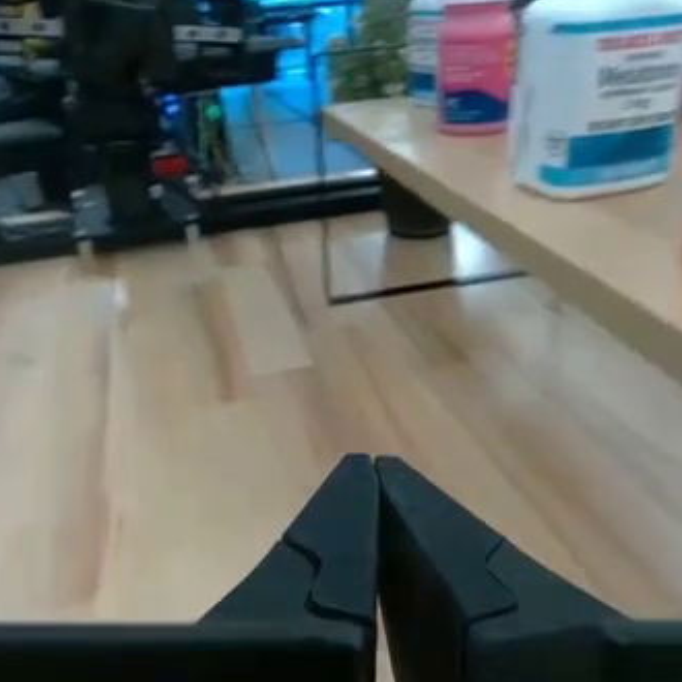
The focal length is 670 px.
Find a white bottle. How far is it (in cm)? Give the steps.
Pixel: (606, 38)
Edges: (517, 84), (680, 99)
Size in pixels = sqrt((680 - 517)^2 + (99 - 84)^2) = 164 px
Real size ≈ 5.4 cm
Distance from the camera = focal length * real size / size in pixels = 670 * 5.4 / 164 = 22.1 cm
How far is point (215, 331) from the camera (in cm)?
49.8
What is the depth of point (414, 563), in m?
0.077
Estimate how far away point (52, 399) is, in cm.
42.8
